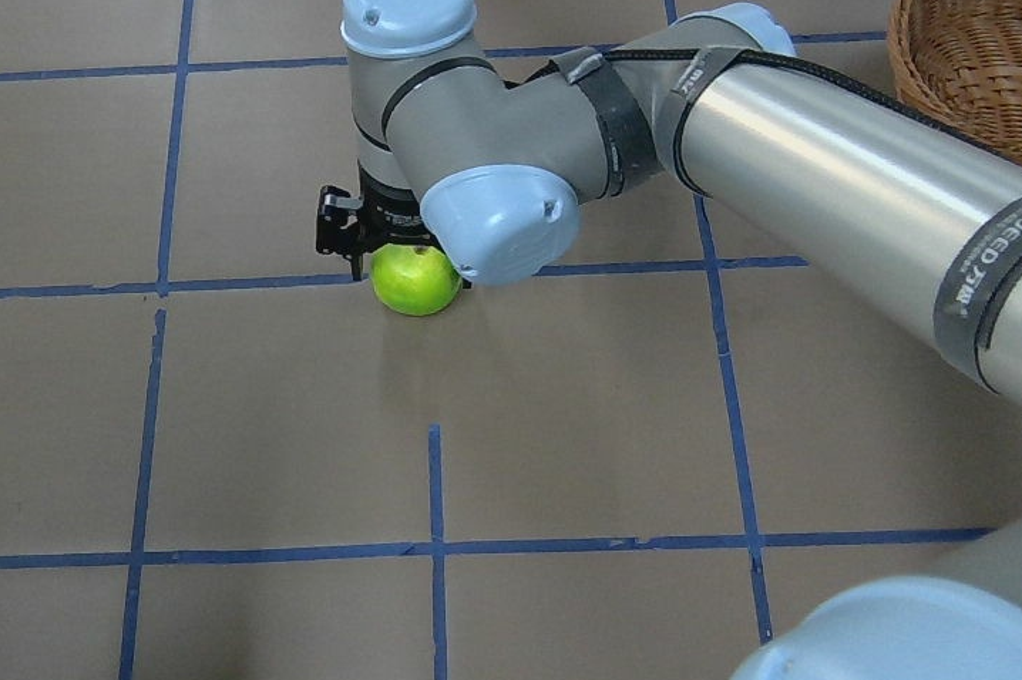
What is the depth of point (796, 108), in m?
0.451
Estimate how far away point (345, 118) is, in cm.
95.5
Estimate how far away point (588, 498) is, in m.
0.797
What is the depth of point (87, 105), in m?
0.984
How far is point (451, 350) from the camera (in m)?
0.855
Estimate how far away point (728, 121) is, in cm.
48.0
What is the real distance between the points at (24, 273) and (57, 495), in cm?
21.1
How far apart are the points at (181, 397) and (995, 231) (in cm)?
65.1
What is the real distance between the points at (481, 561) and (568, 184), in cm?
36.7
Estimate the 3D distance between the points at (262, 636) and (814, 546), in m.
0.433
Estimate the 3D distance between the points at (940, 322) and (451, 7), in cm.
29.7
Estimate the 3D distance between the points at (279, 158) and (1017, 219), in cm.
69.6
